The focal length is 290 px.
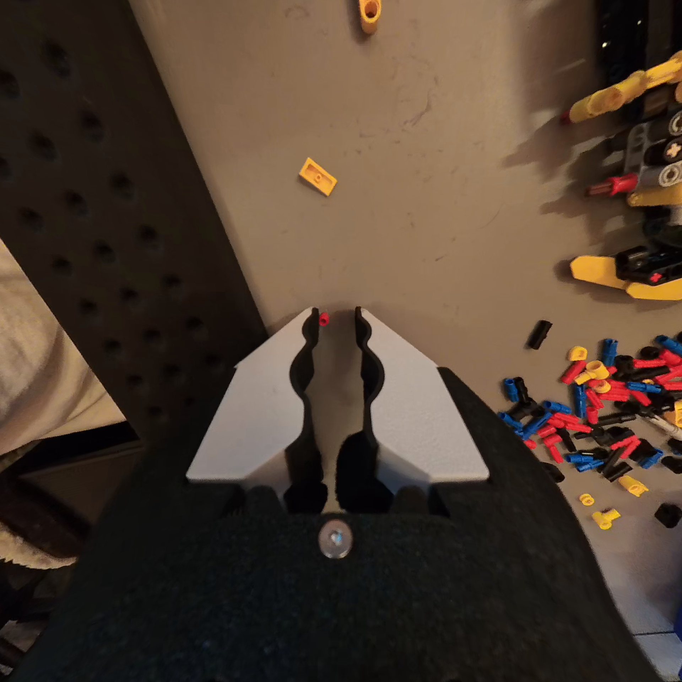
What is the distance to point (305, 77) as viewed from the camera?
12.0 centimetres

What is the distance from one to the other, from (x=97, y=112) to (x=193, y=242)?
0.055 m

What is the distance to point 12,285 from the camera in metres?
0.158

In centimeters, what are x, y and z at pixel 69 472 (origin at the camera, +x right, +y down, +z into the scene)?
(-22.8, 11.1, 24.1)

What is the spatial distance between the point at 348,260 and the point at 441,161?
0.200 feet

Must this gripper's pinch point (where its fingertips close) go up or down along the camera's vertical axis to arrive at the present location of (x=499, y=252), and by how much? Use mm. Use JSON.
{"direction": "up", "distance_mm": 29}

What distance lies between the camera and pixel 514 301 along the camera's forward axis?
0.502 ft

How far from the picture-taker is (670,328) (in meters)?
0.154

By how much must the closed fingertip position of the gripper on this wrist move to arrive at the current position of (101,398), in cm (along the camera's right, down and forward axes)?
(-20.3, 6.4, 9.2)

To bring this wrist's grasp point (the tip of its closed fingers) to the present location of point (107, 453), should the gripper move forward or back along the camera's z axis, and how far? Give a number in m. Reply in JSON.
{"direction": "forward", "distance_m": 0.081}

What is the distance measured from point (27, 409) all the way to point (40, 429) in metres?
0.039

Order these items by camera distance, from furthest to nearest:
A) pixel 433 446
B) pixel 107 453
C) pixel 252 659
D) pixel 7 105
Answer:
1. pixel 107 453
2. pixel 7 105
3. pixel 433 446
4. pixel 252 659

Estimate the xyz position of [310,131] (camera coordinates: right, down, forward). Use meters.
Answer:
(-0.013, -0.094, 0.128)

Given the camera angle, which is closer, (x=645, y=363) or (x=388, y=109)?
(x=388, y=109)

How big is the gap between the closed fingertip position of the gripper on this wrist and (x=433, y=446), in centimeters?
9.5

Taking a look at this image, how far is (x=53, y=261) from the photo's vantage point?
0.135 m

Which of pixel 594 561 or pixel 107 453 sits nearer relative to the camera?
pixel 594 561

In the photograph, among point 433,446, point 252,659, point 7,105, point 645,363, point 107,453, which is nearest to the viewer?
point 252,659

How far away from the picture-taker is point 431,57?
0.382 ft

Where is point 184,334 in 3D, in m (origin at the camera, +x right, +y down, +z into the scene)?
(-0.081, -0.003, 0.147)

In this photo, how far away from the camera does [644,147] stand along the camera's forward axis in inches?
4.28

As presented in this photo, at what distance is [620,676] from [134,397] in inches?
7.85

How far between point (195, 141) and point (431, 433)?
0.157 m

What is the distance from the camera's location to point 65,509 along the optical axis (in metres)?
0.257

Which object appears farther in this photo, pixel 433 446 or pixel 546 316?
pixel 546 316

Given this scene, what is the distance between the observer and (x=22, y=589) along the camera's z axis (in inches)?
55.90

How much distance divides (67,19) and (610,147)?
8.57 inches
